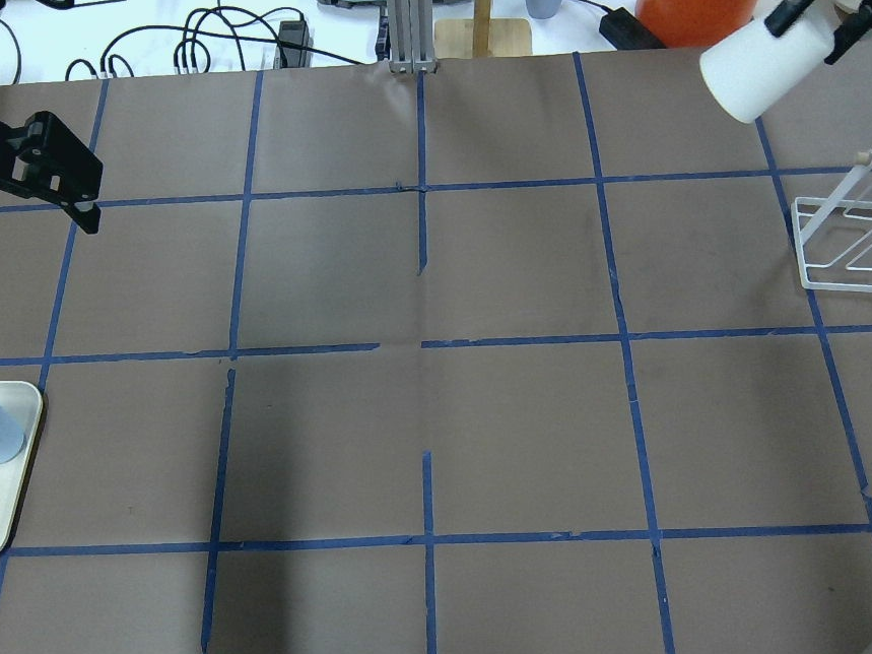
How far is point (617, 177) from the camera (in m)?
0.97
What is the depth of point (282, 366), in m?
0.88
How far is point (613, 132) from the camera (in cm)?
100.1
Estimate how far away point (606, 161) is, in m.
0.98
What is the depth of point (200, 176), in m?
1.01
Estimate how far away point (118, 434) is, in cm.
86.0
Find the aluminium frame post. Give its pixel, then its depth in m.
(410, 12), 0.968 m
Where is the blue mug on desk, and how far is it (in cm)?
(541, 5), 119.1 cm
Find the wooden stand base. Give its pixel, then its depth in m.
(480, 36), 1.132 m
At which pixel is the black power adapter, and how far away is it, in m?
(292, 50), 1.179 m
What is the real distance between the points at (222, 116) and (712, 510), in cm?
85.1
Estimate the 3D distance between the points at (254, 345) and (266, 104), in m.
0.40
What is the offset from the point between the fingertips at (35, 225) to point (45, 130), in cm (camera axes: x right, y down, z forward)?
5.7, -4.0, -9.7
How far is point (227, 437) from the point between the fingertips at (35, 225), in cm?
38.2
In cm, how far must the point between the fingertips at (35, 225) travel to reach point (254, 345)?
39.3
